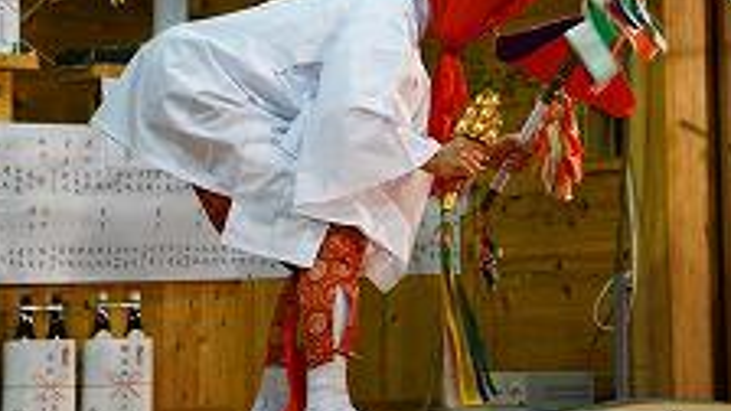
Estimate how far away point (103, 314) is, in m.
5.832
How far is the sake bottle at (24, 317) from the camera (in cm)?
567.2
